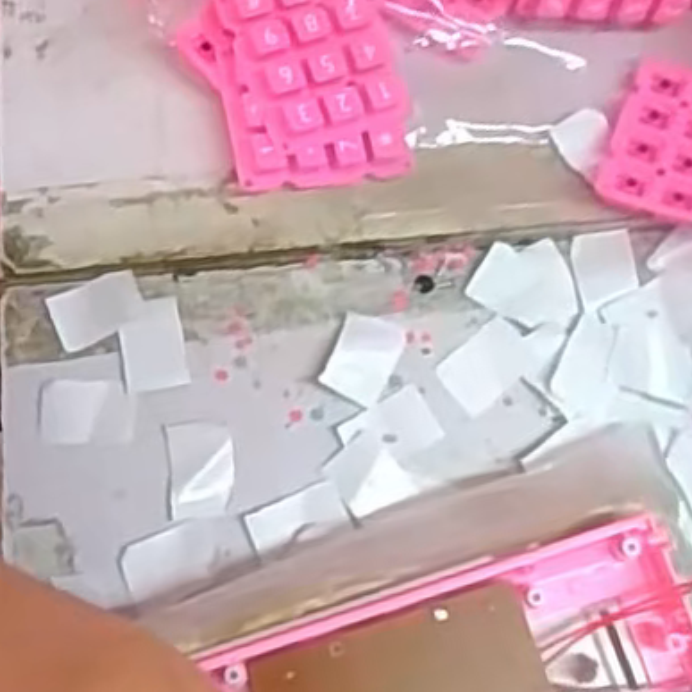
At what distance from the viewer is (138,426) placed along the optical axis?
34.8 cm

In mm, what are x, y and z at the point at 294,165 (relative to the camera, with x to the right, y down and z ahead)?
(-17, -58, 346)

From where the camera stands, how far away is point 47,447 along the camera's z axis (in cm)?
34.4

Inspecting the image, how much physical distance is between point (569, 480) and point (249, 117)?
0.482 ft

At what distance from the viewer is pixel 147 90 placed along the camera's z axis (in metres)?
0.366

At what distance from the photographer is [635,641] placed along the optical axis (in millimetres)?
307

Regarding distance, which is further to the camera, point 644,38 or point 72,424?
point 644,38

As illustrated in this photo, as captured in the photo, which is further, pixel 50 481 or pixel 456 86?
pixel 456 86

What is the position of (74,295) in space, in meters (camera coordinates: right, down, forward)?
(-0.089, -0.017, 0.357)

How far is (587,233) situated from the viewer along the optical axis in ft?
1.210

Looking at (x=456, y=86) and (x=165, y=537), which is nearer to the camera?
(x=165, y=537)

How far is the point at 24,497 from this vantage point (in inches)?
13.39

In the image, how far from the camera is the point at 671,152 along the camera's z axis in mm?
359

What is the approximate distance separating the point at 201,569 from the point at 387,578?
6.3 centimetres

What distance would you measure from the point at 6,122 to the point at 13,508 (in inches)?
5.05

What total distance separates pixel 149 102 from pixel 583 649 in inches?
8.51

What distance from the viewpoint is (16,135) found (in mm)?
362

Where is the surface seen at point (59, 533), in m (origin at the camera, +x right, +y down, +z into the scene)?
(-0.088, 0.057, 0.339)

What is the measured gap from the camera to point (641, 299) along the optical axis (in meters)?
0.366

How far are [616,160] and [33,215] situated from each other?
7.52 inches

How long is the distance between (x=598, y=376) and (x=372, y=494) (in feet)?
0.265
